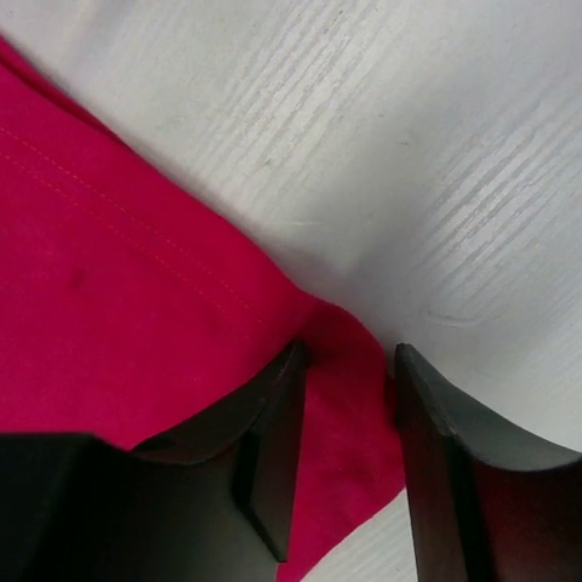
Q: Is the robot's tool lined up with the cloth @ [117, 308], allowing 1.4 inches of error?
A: no
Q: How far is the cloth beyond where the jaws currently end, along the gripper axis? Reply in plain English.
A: Close to 0.4 inches.
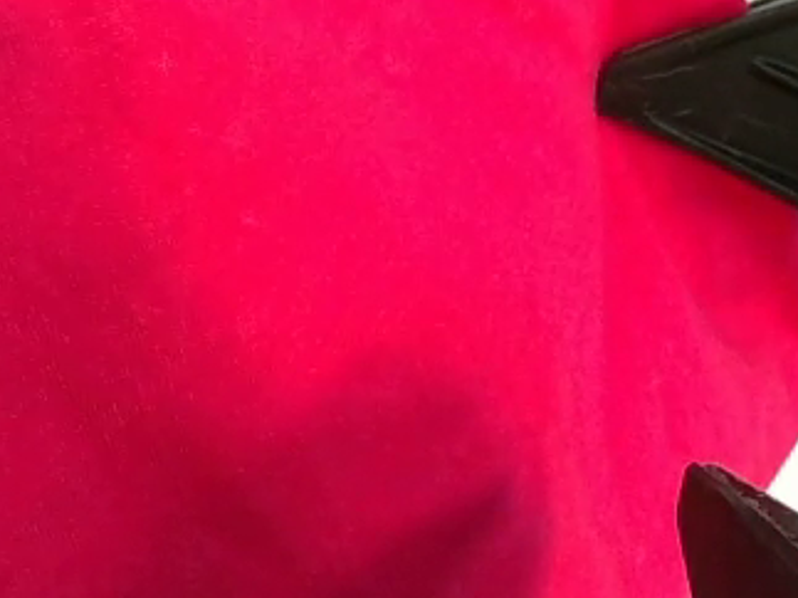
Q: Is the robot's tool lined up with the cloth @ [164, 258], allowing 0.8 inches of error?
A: no
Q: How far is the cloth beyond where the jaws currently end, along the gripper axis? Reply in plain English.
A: Close to 0.2 inches.
